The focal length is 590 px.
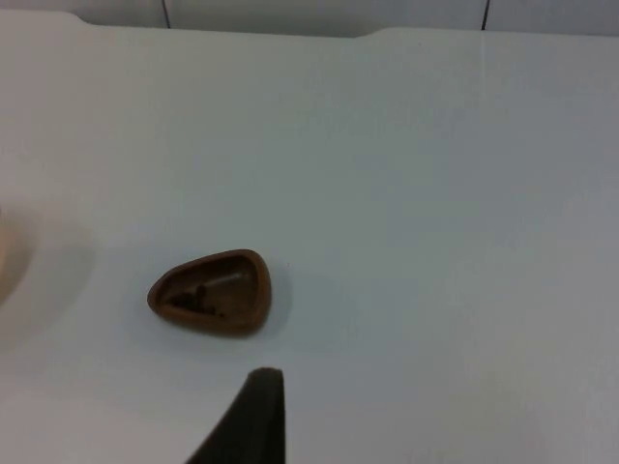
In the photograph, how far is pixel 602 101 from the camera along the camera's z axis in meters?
0.614

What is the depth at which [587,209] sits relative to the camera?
516 mm

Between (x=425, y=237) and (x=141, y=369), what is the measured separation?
0.251m

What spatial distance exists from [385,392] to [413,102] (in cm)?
33.8

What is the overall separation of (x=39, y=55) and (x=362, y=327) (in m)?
0.536

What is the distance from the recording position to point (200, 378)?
16.63 inches

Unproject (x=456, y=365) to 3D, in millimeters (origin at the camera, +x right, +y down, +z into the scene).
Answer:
(105, 84, 422)

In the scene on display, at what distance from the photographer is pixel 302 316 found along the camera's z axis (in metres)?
0.453

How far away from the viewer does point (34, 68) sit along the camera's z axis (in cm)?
69.3

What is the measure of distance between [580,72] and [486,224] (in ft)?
0.869

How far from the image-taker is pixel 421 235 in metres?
0.503

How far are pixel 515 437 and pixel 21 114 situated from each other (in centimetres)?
57.1

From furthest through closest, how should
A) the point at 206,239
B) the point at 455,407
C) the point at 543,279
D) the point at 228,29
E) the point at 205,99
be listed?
1. the point at 228,29
2. the point at 205,99
3. the point at 206,239
4. the point at 543,279
5. the point at 455,407

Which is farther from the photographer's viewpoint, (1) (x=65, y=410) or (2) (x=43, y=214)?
(2) (x=43, y=214)

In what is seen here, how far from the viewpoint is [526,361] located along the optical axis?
422mm

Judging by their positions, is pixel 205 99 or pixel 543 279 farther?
pixel 205 99

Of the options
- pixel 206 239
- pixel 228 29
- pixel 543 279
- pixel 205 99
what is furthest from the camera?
pixel 228 29

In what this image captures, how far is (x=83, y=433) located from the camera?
0.399 meters

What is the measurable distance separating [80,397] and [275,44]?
0.471 metres

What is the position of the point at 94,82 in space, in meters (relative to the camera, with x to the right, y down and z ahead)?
(-0.241, -0.188, 0.670)

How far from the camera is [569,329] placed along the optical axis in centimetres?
43.8

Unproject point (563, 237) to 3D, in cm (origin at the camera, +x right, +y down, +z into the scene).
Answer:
(21.3, -1.0, 49.6)

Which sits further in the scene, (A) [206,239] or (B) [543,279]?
(A) [206,239]
